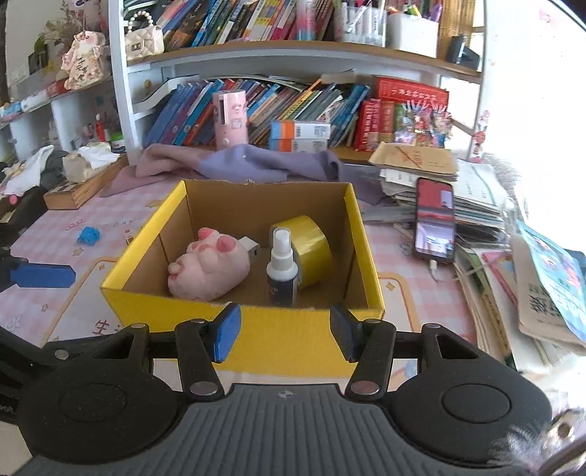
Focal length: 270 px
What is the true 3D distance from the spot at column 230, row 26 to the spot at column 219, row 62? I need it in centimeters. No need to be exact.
21
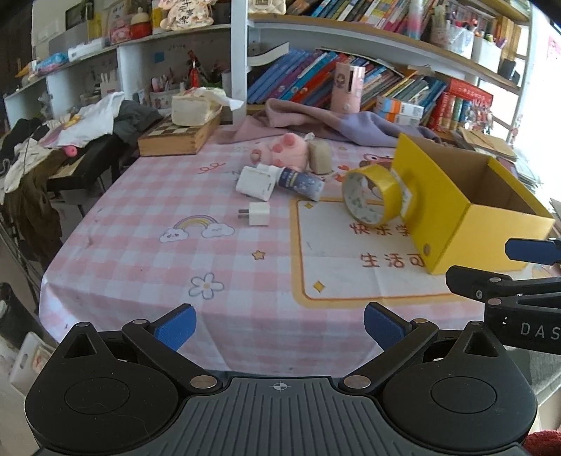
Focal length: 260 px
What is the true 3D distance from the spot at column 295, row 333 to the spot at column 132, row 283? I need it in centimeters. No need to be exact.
20
